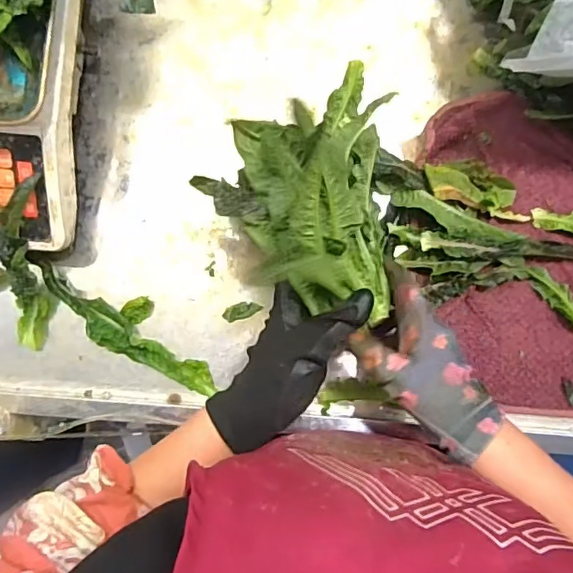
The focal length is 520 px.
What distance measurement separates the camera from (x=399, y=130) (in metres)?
0.511

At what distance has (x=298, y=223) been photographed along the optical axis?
378 mm

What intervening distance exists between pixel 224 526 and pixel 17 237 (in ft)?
1.118

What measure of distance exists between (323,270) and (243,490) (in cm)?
17.9

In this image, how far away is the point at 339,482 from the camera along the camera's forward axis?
0.280 metres

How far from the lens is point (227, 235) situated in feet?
1.665

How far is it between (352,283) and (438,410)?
11.2 centimetres

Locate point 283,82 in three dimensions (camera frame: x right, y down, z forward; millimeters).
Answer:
(-2, -199, 513)

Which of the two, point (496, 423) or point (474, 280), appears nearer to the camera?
point (496, 423)

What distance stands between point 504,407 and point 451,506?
253 mm

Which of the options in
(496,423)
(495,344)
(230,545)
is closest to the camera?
(230,545)

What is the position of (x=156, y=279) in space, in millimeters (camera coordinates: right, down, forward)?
(-126, -7, 509)

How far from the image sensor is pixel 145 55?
51.5 cm

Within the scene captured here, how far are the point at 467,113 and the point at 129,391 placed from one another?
1.371 ft

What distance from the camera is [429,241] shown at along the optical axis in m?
0.472

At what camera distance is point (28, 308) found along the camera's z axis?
1.639 ft

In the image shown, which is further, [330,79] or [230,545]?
[330,79]

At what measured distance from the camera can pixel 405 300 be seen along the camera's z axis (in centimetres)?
39.9

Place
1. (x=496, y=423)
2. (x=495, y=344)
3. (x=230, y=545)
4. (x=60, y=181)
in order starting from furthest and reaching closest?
(x=495, y=344) > (x=60, y=181) > (x=496, y=423) > (x=230, y=545)

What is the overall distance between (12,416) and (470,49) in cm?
55.6

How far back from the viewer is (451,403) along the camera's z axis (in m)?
0.365

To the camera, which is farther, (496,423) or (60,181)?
(60,181)

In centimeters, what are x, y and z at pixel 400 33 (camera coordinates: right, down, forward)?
(11.1, -24.6, 51.1)
